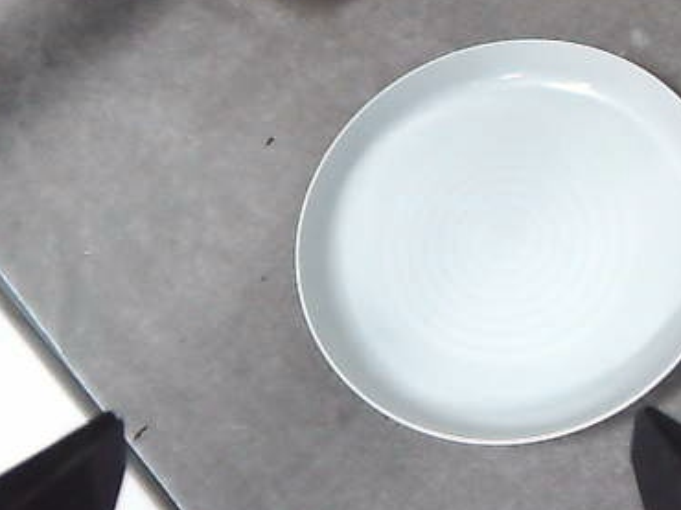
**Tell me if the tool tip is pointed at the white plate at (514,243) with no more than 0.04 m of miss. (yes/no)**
No

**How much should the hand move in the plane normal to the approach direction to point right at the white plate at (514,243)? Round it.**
Go 0.06 m right and 0.06 m down.

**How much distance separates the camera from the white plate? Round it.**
The depth is 0.36 m.

